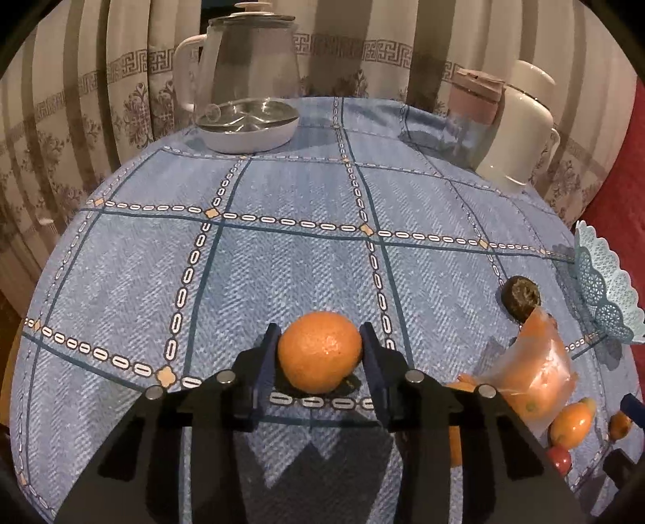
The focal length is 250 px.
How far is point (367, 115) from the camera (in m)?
0.38
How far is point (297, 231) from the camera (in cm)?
18.8
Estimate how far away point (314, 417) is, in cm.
10.6
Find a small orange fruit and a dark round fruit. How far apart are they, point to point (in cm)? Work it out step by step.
Small orange fruit: pixel (319, 350), depth ≈ 9.7 cm
Dark round fruit: pixel (520, 293), depth ≈ 15.3 cm
Gap across the image ≈ 16.4 cm
Depth gap = 15.3 − 9.7 = 5.6 cm
Distance = √(gap across the image² + depth gap²) = √(16.4² + 5.6²) = 17.3 cm
